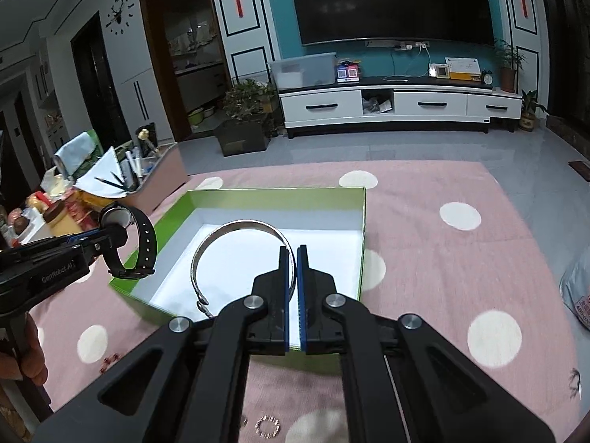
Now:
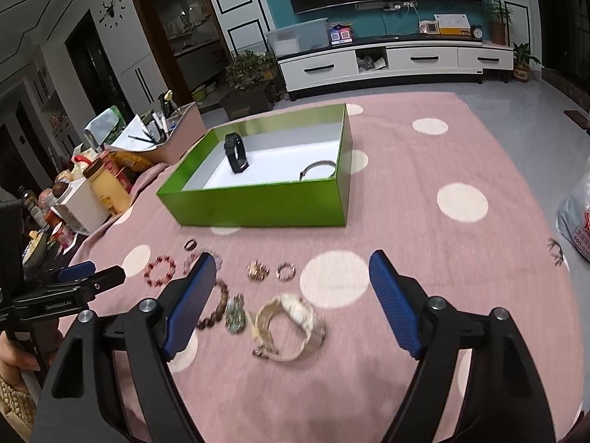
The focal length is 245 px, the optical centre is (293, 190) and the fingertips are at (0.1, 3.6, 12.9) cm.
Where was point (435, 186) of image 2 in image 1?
[467, 315]
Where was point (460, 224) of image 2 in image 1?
[490, 372]
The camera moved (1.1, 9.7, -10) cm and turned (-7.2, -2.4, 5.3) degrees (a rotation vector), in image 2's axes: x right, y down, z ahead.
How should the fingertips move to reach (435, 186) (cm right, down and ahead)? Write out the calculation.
Match in image 1: (467, 315)
Lens distortion: too large to triangulate
Estimated depth ~ 29.1 cm
Right of the camera ~ 19.1 cm
Down from the camera ~ -0.6 cm
Offset = (right, down, depth) - fingertips = (19.1, -0.6, 29.1) - (0.1, 3.6, 12.9) = (19.0, -4.2, 16.2) cm
If I closed now, would that point be between the fingertips? no
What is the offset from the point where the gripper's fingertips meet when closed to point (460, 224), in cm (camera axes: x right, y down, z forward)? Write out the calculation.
Match in image 1: (490, 372)
Lens distortion: too large to triangulate
Estimated depth ~ 23.5 cm
Right of the camera ~ 19.4 cm
Down from the camera ~ 4.0 cm
Offset = (right, down, depth) - fingertips = (19.4, 4.0, 23.5) - (0.1, 3.6, 12.9) = (19.3, 0.4, 10.6) cm
If I closed now, would that point be between the fingertips? no
